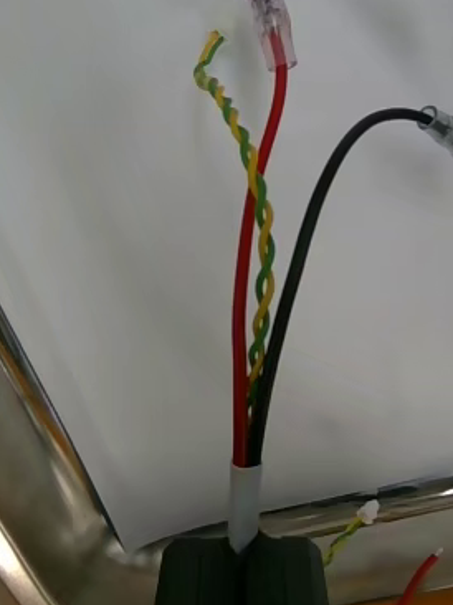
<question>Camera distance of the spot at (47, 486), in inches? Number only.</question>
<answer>7.5</answer>
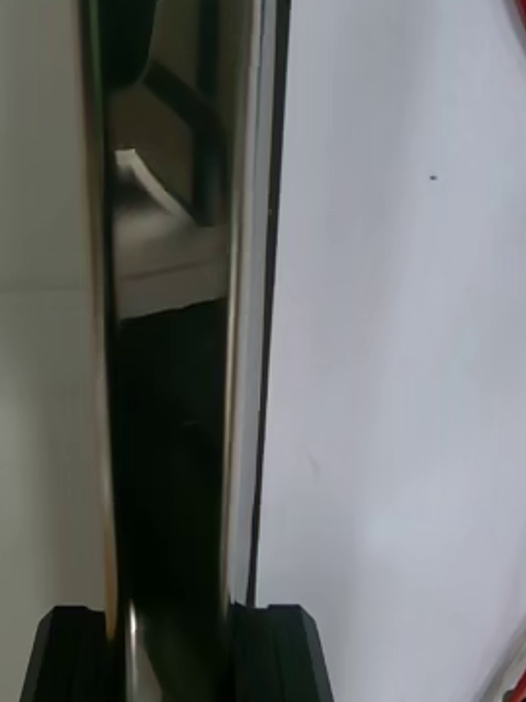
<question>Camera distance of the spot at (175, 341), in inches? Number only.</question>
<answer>2.9</answer>
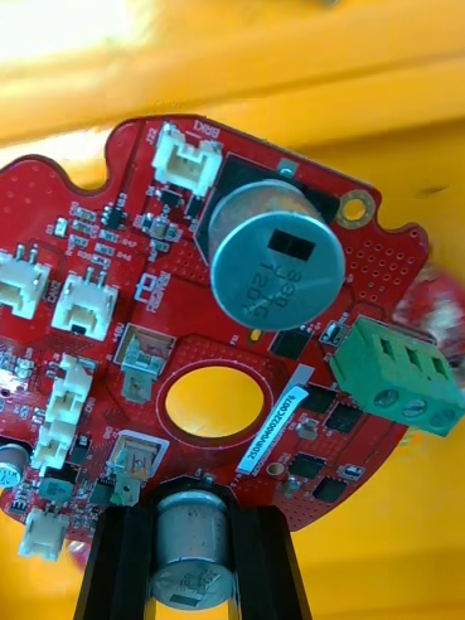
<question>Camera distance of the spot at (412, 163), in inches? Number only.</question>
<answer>7.8</answer>
